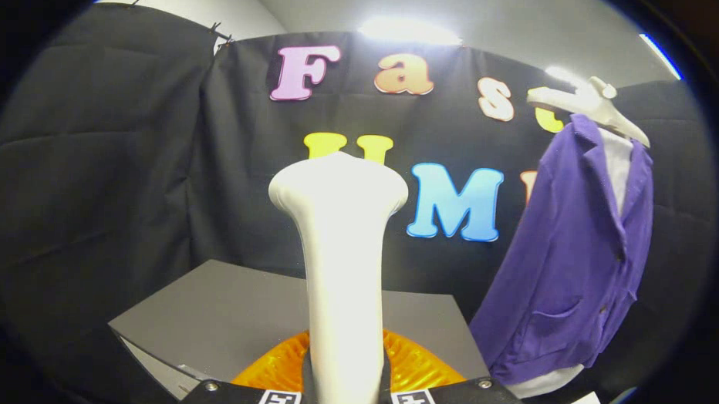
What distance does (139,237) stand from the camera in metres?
0.598

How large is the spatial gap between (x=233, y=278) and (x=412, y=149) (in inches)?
30.27

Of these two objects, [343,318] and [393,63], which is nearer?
[343,318]

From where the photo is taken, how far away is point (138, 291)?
1.851 feet

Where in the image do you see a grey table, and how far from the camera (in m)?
(231, 311), 0.333 m

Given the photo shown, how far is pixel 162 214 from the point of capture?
2.240 feet

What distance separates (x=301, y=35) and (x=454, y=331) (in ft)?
4.205

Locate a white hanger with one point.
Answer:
(589, 104)

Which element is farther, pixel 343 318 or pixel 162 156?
pixel 162 156

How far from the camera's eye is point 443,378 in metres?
0.073

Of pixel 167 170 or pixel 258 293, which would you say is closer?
pixel 258 293

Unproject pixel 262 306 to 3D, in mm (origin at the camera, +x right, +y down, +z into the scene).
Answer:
(-161, 198, 366)

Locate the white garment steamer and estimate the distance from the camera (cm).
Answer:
(341, 266), 12.0 cm

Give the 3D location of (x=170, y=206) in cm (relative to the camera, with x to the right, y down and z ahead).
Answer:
(-66.1, 0.2, 71.3)

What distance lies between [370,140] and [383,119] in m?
0.112

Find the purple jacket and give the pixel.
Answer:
(571, 257)

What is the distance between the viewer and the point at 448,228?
0.921 m

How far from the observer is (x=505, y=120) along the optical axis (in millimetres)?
901

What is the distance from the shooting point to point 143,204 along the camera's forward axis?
2.014 feet

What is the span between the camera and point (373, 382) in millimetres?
78

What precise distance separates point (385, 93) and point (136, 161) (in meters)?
0.946
